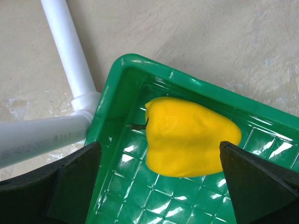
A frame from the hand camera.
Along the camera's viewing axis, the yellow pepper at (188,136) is 6.4 inches out.
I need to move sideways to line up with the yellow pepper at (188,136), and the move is 0.9 inches to the right.
